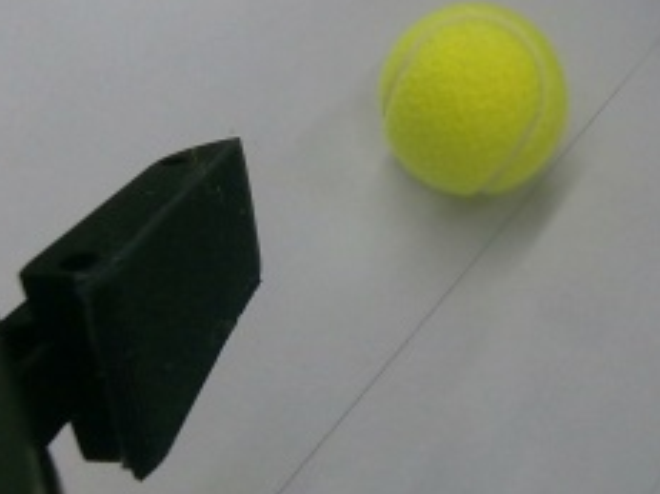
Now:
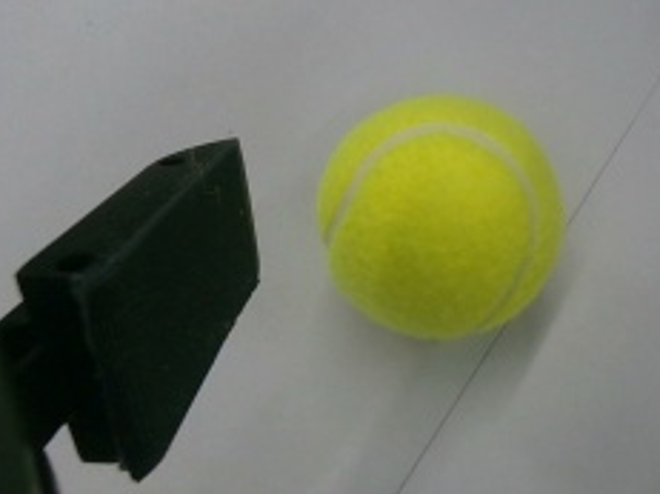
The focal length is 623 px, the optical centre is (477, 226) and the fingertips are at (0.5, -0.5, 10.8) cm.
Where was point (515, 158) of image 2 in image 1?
[531, 40]
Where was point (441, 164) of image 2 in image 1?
[475, 34]
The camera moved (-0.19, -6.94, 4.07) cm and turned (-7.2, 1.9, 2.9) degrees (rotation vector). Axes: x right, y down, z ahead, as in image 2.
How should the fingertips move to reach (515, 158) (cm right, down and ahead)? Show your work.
Same point in image 1: (531, 40)
Lens distortion: small
Without the rotation = (531, 40) rotated by (7.2, -1.9, -2.9) degrees = (500, -51)
Shift in y = -51 - 158 = -209 px
Pixels from centre = -51 - 226 = -277 px
Depth = (focal length · move down - pixels from centre · move ahead) / shift = (623 · (-6.94) - (-277) · 4.07) / (-209) = (-4323.62 - (-1127.39)) / (-209) = -3196.23 / (-209) = 15.3 cm
Right of the camera = (x - centre x) · depth / focal length = (515 - 477) · 15.3 / 623 = 0.9 cm
Down from the camera = (y - centre y) · depth / focal length = (158 - 226) · 15.3 / 623 = -1.7 cm
Offset = (right, down, depth) - fingertips = (0.9, -1.7, 15.3) - (0.5, -0.5, 10.8) = (0.4, -1.2, 4.5) cm
Would the fingertips close on that exact spot? no
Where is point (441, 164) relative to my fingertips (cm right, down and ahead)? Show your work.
Same point in image 1: (475, 34)
Lens distortion: small
Without the rotation = (475, 34) rotated by (7.2, -1.9, -2.9) degrees = (441, -55)
Shift in y = -55 - 164 = -219 px
Pixels from centre = -55 - 226 = -281 px
Depth = (focal length · move down - pixels from centre · move ahead) / shift = (623 · (-6.94) - (-281) · 4.07) / (-219) = (-4323.62 - (-1143.67)) / (-219) = -3179.95 / (-219) = 14.5 cm
Right of the camera = (x - centre x) · depth / focal length = (441 - 477) · 14.5 / 623 = -0.8 cm
Down from the camera = (y - centre y) · depth / focal length = (164 - 226) · 14.5 / 623 = -1.4 cm
Offset = (right, down, depth) - fingertips = (-0.8, -1.4, 14.5) - (0.5, -0.5, 10.8) = (-1.3, -0.9, 3.7) cm
Would the fingertips close on that exact spot? no
